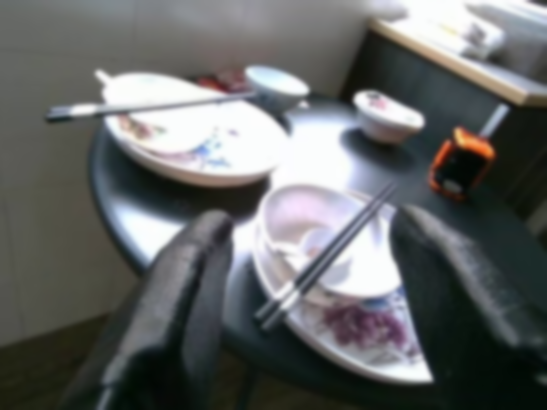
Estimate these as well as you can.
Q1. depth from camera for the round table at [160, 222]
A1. 13.4 inches

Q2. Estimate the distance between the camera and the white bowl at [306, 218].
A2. 14.2 inches

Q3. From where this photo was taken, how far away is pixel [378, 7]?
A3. 32.1 inches

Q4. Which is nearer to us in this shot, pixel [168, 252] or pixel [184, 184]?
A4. pixel [168, 252]

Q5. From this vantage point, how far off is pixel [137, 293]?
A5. 2.6 inches

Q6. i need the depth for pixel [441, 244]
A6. 3.0 inches

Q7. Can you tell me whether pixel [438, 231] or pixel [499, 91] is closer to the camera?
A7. pixel [438, 231]

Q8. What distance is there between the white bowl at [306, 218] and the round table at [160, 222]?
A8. 5.3 inches

